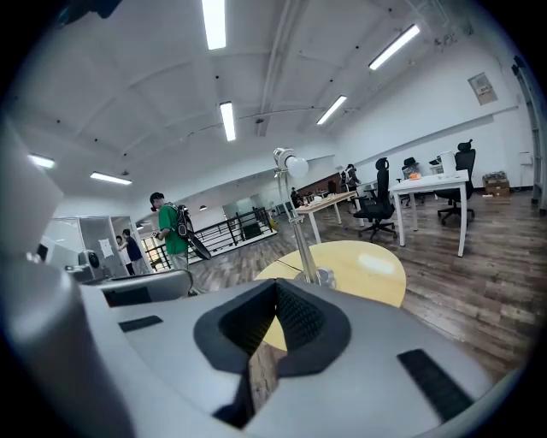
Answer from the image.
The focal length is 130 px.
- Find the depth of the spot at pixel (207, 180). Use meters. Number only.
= 3.902
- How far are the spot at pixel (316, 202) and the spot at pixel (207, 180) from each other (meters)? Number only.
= 3.495
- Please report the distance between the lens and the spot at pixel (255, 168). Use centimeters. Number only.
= 424.1
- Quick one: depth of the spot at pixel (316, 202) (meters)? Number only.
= 2.361
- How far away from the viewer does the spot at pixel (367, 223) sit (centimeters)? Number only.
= 237.8
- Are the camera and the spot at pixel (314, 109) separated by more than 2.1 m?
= Yes
